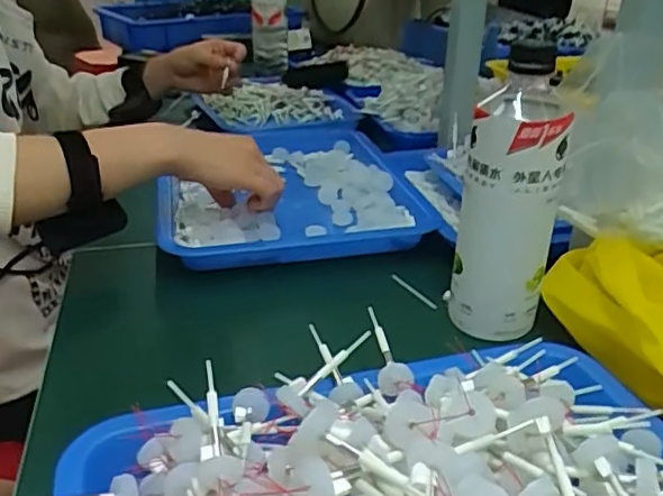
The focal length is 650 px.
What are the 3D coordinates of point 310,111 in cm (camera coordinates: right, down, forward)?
(-3.3, -21.6, 102.6)

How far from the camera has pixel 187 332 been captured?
0.519m

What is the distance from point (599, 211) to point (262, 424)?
305 mm

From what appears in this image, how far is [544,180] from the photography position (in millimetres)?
440

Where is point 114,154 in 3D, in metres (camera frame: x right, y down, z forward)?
(-0.175, -0.076, 0.523)

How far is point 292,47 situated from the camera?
128.4 cm

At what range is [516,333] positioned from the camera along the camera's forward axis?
49.8cm

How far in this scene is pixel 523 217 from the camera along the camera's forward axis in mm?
453

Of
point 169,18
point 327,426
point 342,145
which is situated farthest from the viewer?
point 169,18

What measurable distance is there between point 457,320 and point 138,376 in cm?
26.5

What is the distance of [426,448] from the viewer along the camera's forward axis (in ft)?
0.885

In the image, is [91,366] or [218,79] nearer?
[91,366]

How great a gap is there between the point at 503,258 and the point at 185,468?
0.888 ft

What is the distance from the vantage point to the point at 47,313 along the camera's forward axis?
0.808 metres

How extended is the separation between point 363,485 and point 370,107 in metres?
0.709

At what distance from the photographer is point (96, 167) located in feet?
1.697

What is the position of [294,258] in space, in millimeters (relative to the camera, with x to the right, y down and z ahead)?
(-33, 10, 591)

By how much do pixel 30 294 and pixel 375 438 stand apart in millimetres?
633

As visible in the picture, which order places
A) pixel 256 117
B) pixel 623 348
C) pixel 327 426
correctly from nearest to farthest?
pixel 327 426, pixel 623 348, pixel 256 117

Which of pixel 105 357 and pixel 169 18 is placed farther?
pixel 169 18

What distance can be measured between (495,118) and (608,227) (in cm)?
14.5

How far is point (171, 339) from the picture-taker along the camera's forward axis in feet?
1.694

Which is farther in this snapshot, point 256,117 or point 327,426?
point 256,117
